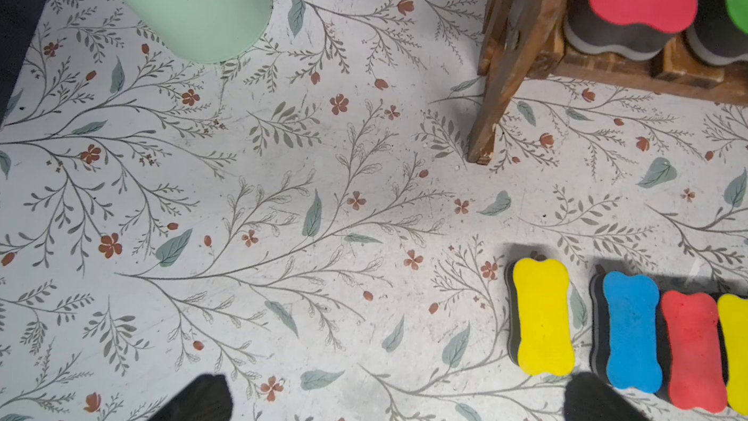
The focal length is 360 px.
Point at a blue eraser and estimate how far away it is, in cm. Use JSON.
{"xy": [631, 291], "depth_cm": 24.6}
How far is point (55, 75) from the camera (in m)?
0.31
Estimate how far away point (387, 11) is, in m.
0.32
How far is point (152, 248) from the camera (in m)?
0.28
